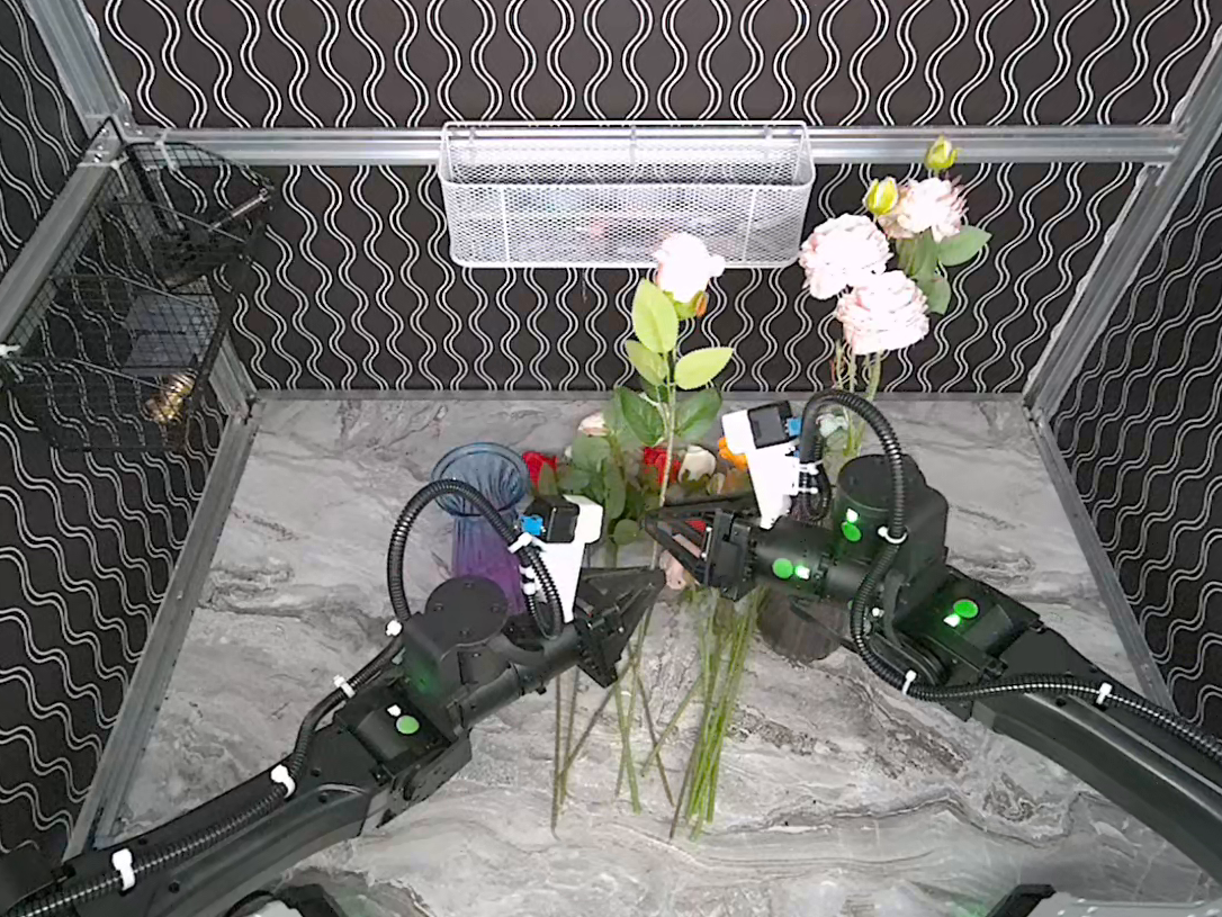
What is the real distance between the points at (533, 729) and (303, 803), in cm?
41.8
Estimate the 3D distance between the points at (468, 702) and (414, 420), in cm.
66.1
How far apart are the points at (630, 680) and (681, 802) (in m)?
0.149
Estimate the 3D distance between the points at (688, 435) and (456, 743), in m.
0.294
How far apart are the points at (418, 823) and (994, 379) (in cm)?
99.9
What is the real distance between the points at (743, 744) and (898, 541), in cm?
45.0
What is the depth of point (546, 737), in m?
0.905
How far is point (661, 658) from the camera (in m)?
0.962
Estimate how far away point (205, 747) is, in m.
0.901
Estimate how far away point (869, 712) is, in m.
0.924
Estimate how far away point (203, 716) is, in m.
0.922
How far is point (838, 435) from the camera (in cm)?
110.9
